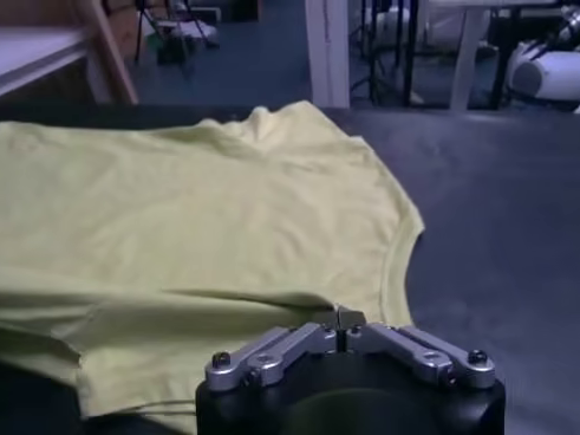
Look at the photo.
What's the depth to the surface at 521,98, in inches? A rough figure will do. 93 inches
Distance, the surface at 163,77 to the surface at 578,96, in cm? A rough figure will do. 300 centimetres
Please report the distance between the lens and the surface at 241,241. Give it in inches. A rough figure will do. 14 inches
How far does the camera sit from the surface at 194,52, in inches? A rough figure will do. 150 inches
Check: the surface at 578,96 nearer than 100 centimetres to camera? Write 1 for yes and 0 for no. 0
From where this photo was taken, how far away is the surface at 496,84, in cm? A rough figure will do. 204 centimetres
